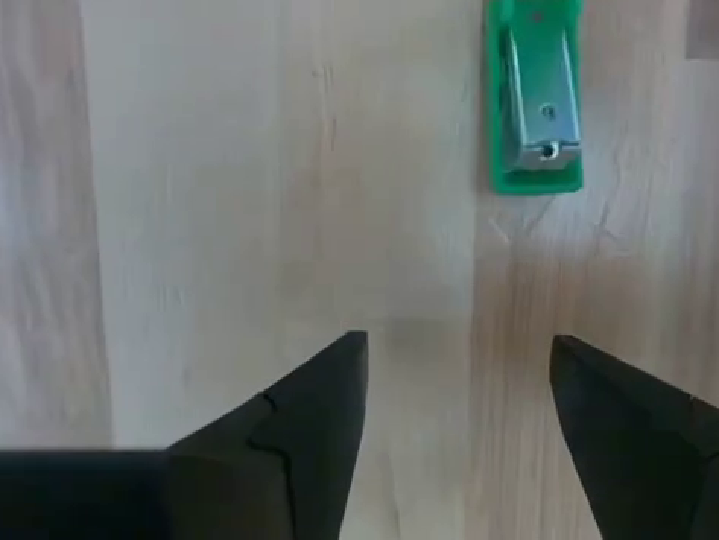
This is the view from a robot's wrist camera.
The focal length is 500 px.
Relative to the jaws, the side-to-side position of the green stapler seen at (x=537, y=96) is 0.5in to the right.
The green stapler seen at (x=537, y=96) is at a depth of 3.5in.
